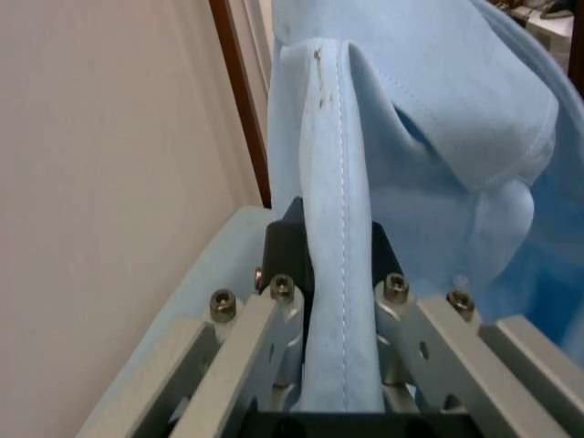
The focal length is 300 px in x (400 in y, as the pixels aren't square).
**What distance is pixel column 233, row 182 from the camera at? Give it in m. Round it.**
Its depth is about 0.88 m.

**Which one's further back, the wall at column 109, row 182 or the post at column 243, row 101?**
I think the post.

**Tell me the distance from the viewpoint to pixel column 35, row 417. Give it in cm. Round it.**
I'd estimate 40 cm.

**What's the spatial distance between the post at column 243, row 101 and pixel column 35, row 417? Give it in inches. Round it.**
Estimated: 23 in.

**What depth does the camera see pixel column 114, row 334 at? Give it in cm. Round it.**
Pixel column 114, row 334 sits about 51 cm away.

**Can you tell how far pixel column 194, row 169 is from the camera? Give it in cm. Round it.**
About 73 cm.

